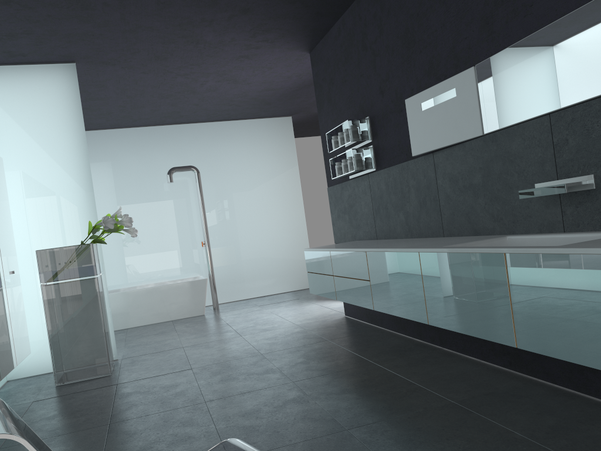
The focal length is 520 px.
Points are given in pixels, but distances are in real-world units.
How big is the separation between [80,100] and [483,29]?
4908 mm

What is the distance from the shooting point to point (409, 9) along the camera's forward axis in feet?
15.7

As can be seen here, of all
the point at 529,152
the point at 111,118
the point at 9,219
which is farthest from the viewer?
the point at 111,118

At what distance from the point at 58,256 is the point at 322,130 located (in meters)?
3.81

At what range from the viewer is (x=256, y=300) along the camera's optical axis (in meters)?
10.6

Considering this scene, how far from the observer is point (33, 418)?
4601 mm

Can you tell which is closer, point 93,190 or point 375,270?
point 375,270

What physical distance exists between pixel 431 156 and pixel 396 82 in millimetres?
957

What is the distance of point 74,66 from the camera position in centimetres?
651

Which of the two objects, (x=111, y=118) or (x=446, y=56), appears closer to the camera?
(x=446, y=56)

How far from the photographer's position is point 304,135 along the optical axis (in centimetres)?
1407

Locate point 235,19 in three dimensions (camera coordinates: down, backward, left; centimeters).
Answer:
(-246, -591, 74)

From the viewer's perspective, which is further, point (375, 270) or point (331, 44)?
point (331, 44)

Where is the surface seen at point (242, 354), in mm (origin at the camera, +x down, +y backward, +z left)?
(1346, -5931, 659)

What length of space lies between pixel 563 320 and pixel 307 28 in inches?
200

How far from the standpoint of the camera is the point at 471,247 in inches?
127

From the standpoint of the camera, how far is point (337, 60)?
21.4ft

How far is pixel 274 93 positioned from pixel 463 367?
644cm

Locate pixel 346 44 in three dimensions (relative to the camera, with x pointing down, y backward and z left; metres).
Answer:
(-2.30, -6.21, -0.55)

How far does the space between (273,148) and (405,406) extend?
825 cm

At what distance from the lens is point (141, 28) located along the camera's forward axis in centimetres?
580

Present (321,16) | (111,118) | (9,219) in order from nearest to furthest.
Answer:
(9,219) → (321,16) → (111,118)

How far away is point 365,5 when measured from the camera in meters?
5.62
